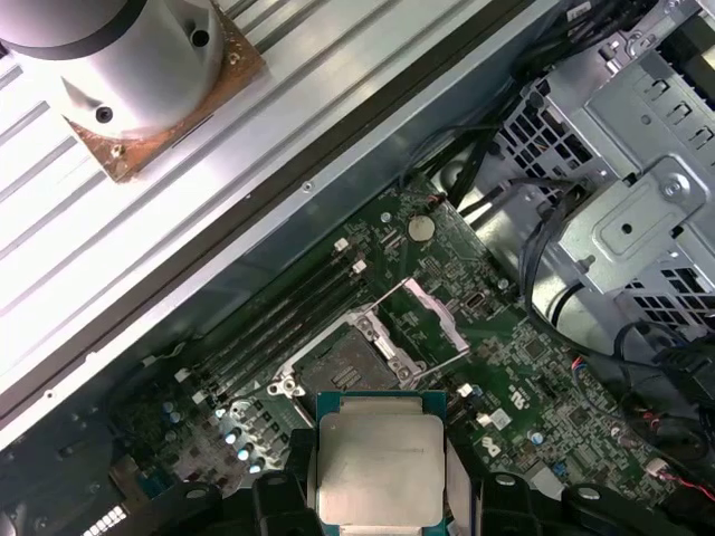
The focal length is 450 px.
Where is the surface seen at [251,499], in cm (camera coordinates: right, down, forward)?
(-2.5, 5.4, 10.5)

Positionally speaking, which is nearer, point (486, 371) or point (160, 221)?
point (486, 371)

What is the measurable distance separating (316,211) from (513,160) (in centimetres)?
17.8

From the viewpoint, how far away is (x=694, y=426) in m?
0.30

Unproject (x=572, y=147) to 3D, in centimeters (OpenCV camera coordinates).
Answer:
(13.5, -7.7, 27.3)

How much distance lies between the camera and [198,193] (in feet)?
1.18

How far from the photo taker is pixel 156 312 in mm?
183

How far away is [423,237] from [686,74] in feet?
0.60

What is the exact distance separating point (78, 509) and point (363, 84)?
1.152ft

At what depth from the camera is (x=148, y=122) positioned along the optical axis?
13.32 inches

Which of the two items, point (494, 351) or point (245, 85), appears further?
point (245, 85)

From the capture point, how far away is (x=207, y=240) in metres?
0.18

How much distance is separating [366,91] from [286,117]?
0.07m

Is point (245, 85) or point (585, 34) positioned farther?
point (245, 85)

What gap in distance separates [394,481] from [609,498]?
6.7cm

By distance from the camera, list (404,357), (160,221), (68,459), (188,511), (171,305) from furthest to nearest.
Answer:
(160,221), (404,357), (68,459), (171,305), (188,511)

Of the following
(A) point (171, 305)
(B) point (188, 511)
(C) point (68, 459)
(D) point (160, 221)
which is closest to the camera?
(B) point (188, 511)

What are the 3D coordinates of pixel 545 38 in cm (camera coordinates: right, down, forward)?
(11.4, -14.0, 26.3)

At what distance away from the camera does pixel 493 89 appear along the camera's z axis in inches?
12.20

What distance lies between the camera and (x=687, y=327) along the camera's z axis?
0.981ft

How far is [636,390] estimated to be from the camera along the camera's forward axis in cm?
32.5

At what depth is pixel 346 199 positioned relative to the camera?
0.28 metres

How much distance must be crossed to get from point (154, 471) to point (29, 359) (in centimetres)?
13.9
